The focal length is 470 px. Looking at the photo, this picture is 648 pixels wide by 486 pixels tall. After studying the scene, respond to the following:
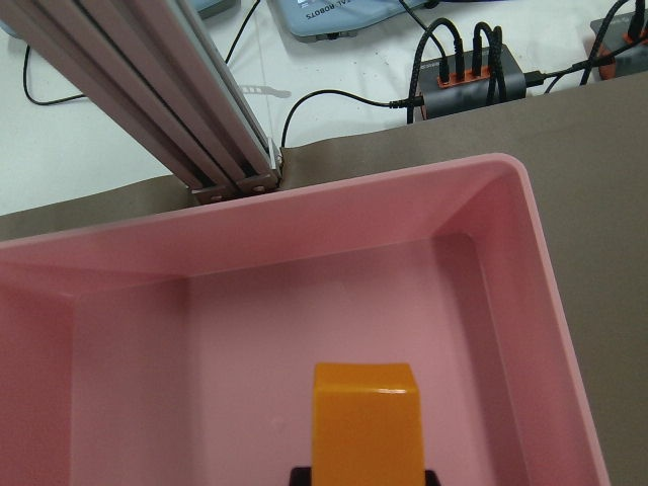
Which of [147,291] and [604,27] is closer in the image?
[147,291]

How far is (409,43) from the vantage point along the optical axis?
0.50 meters

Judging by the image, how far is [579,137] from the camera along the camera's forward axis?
1.093 feet

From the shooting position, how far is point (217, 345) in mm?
330

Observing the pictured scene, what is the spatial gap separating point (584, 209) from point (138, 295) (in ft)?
1.06

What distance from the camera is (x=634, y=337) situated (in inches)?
11.55

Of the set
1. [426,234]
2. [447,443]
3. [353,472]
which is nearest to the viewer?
[353,472]

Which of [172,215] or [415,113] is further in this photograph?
[415,113]

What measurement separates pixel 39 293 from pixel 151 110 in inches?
6.64

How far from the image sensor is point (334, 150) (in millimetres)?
357

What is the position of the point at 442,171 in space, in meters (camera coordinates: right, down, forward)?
(0.060, -0.036, 0.238)

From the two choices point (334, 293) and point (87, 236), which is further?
point (334, 293)

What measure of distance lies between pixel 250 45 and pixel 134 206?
258 mm

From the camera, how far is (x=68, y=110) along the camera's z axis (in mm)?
547

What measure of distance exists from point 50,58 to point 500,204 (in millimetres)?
229

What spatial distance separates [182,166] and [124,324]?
0.13m

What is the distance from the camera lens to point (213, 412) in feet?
1.04

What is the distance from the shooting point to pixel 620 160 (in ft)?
1.06

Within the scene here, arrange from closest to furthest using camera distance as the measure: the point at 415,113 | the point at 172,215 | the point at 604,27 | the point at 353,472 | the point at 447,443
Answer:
1. the point at 353,472
2. the point at 172,215
3. the point at 447,443
4. the point at 604,27
5. the point at 415,113

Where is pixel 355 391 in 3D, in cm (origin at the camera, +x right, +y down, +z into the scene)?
(0.9, 4.2, 13.2)

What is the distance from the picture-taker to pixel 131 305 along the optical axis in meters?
0.35

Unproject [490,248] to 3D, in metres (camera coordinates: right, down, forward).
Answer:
(0.105, 0.004, 0.297)

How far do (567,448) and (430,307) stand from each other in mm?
119
